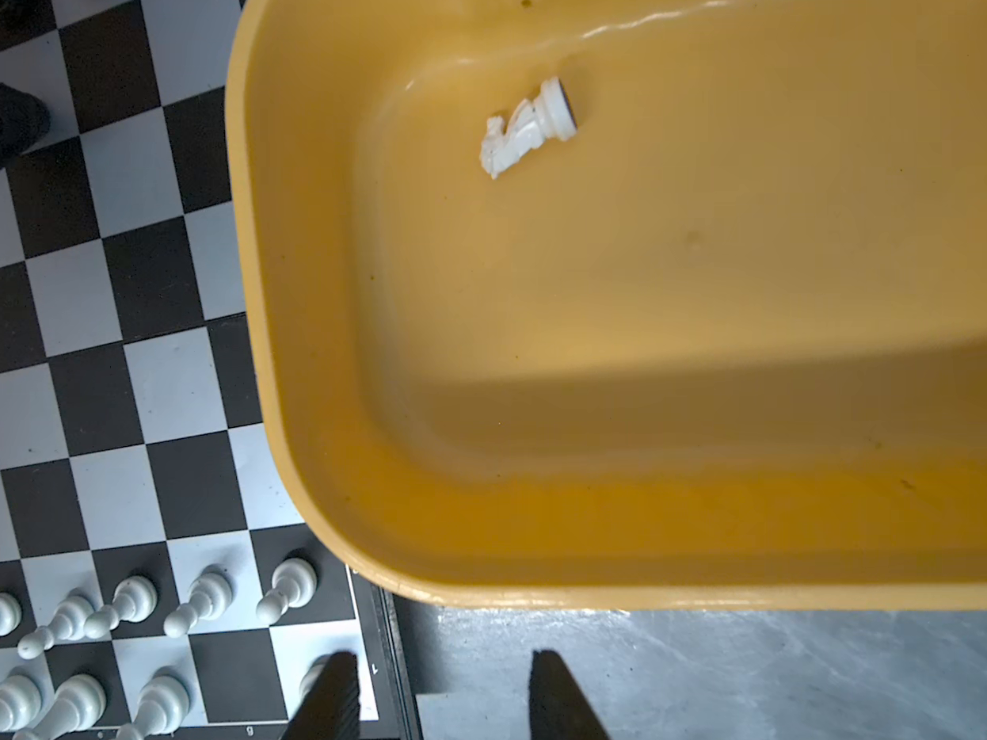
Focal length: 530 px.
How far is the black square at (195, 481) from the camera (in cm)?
18.7
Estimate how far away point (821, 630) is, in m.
0.178
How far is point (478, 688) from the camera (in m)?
0.206
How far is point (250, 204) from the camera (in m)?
0.134
